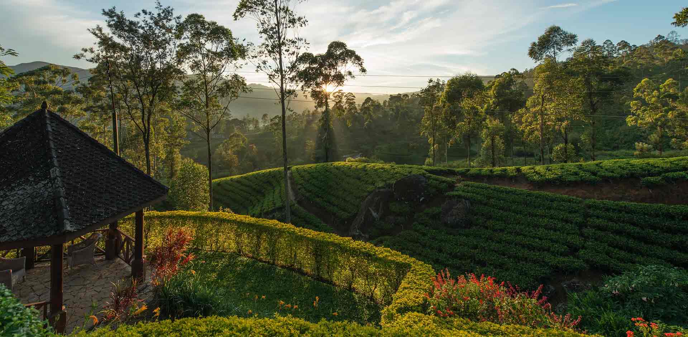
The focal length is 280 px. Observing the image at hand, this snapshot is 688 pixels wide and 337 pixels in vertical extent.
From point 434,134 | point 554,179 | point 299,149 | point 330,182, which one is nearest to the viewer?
point 554,179

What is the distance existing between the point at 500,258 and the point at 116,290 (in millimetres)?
14284

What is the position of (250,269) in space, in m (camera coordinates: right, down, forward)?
(-3.67, 3.95, 10.96)

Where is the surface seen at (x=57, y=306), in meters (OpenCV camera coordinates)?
(-6.57, 3.17, 6.42)

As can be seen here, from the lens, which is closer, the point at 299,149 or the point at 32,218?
the point at 32,218

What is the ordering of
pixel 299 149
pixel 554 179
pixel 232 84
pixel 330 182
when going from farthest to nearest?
1. pixel 299 149
2. pixel 330 182
3. pixel 232 84
4. pixel 554 179

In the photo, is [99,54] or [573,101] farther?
[573,101]

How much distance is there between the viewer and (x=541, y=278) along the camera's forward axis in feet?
37.0

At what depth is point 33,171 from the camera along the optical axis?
22.8 ft

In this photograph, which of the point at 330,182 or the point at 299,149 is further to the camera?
the point at 299,149

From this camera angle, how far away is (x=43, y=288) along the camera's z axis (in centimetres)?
834

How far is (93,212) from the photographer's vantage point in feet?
22.3

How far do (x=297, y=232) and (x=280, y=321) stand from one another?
5.67 m

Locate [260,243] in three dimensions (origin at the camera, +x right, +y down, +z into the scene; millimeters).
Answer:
(-3510, 3163, 11805)

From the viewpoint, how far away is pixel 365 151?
64.2 m

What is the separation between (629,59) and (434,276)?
102 metres

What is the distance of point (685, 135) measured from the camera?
27172 mm

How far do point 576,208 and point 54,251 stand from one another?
64.3 feet

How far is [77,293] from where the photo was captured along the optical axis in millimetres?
8180

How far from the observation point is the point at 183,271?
28.1 ft

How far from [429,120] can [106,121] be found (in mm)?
36580

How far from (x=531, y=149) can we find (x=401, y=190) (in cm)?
3541

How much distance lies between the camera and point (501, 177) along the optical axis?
758 inches
